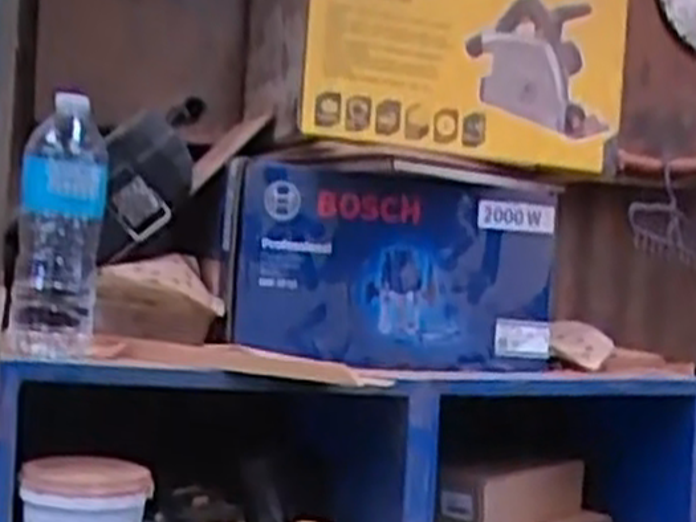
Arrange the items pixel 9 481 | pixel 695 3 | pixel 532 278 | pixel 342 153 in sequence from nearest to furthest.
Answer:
pixel 9 481 < pixel 342 153 < pixel 532 278 < pixel 695 3

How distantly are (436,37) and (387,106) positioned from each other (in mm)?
125

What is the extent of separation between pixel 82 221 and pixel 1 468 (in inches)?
9.66

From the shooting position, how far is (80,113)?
1.034 meters

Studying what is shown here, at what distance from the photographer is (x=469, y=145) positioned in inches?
46.16

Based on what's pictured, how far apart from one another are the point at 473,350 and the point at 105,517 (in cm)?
44.8

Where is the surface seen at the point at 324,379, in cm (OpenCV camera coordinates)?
(-2.3, 11.7, 104.9)

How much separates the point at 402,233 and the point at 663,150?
22.67 inches

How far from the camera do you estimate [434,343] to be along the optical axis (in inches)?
46.96

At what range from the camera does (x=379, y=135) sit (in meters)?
1.137

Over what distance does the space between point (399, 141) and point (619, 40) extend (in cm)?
30.6

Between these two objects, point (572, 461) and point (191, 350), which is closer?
point (191, 350)

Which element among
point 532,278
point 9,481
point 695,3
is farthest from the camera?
point 695,3

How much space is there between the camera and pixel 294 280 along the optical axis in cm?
113.3

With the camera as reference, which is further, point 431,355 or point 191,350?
point 431,355

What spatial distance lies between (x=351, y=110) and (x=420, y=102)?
77mm

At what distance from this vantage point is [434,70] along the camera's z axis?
46.57 inches

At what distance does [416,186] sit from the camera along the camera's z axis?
3.793 feet

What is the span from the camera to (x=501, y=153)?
118.7 centimetres

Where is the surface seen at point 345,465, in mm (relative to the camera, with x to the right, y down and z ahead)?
(-3, 224, 1165)

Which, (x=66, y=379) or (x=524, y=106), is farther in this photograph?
(x=524, y=106)

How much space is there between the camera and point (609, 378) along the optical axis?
1.238m

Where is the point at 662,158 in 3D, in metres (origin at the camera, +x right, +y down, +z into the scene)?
(0.469, -0.153, 1.571)
